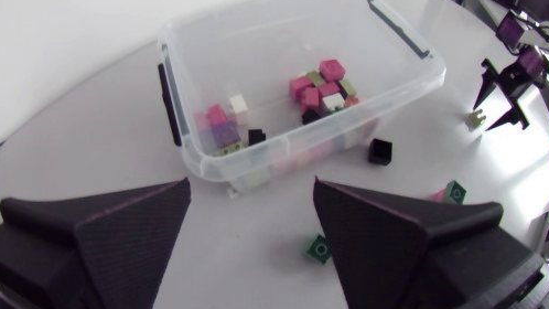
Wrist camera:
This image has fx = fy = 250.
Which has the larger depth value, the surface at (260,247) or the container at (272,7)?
The surface at (260,247).
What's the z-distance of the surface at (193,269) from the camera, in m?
0.293 meters.
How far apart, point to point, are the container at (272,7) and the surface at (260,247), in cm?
30.4 centimeters.
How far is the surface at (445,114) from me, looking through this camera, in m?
0.408 meters.
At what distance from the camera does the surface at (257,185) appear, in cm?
33.6 centimeters.
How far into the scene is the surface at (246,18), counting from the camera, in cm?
26.4 centimeters.
